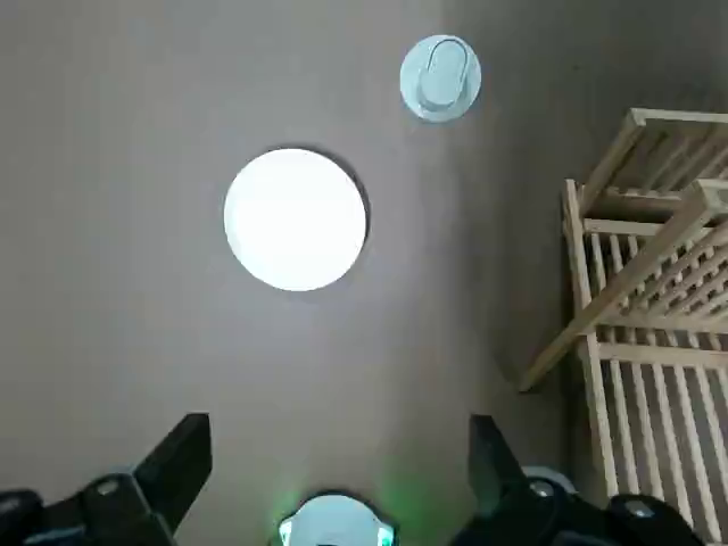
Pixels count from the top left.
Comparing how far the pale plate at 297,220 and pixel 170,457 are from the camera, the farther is the pale plate at 297,220.
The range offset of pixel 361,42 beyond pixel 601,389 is 8.1 centimeters.
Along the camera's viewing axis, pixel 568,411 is 65.1 centimeters out.
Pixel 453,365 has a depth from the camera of 64.1 centimeters.
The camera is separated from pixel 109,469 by 72.6 centimeters.
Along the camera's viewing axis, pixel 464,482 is 69.8 centimeters out.
